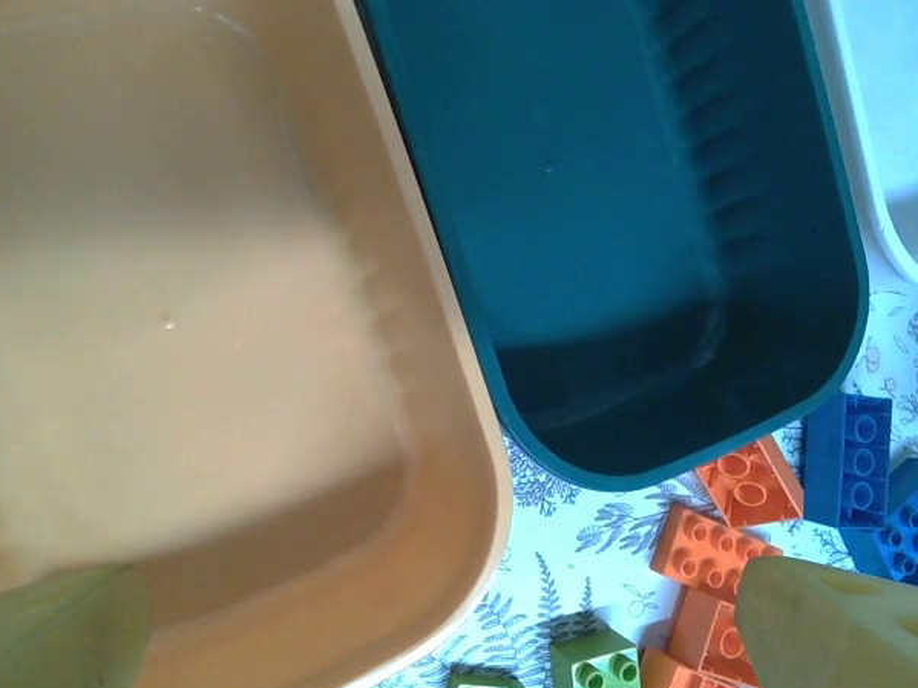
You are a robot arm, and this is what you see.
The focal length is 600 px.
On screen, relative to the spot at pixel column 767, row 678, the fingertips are higher.
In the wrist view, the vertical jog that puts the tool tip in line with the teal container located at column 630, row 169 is 4 centimetres up.
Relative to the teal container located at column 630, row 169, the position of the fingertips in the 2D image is lower.
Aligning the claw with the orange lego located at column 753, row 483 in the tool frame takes 14 centimetres right and 9 centimetres down.
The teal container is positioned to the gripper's right.
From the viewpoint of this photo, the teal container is 27 centimetres away.
